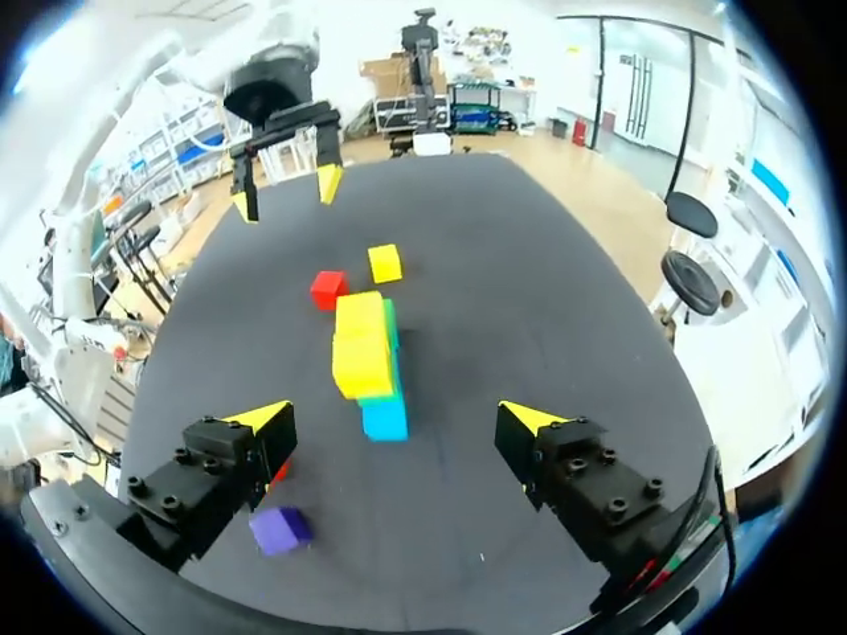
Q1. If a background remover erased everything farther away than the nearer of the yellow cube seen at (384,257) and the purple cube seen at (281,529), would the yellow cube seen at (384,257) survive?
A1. no

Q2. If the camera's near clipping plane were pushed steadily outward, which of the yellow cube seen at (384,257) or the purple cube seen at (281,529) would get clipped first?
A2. the purple cube

